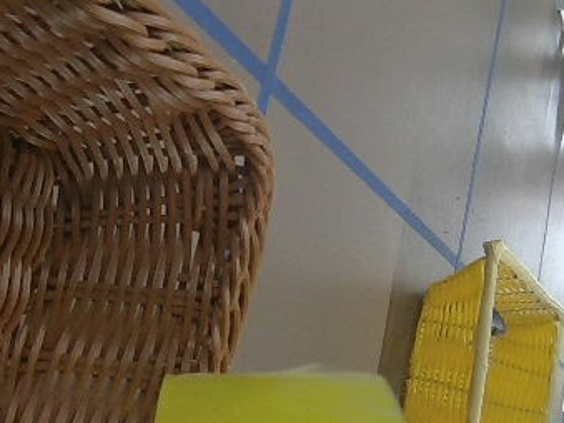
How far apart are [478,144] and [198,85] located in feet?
1.864

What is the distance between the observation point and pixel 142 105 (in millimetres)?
229

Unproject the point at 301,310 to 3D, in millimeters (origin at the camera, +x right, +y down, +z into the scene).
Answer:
(11, 57, 449)

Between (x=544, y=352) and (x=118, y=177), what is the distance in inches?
25.60

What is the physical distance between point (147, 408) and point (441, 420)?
0.382 metres

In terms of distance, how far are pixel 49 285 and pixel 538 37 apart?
2.670 feet

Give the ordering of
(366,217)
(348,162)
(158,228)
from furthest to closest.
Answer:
(366,217) → (348,162) → (158,228)

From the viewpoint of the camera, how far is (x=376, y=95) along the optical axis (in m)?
0.515

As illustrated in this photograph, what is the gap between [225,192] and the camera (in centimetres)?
25.3

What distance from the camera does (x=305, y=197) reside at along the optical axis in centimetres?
43.8

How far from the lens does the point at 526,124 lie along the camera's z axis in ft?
3.029

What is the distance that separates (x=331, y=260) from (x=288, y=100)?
11.6 cm

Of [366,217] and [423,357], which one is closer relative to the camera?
[366,217]

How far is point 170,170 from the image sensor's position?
0.252 m

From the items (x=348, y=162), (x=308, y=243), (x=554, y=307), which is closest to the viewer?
(x=308, y=243)

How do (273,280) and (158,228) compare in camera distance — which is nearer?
(158,228)

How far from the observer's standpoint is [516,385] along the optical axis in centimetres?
79.7

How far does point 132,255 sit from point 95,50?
0.077m

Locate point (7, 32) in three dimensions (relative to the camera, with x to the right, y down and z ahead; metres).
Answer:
(-0.070, -0.046, 0.191)

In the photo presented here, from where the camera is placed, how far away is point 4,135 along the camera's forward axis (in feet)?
0.756

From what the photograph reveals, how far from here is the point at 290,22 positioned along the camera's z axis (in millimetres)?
402

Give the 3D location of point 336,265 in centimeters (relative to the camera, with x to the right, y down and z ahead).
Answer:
(3.4, 3.3, 48.5)
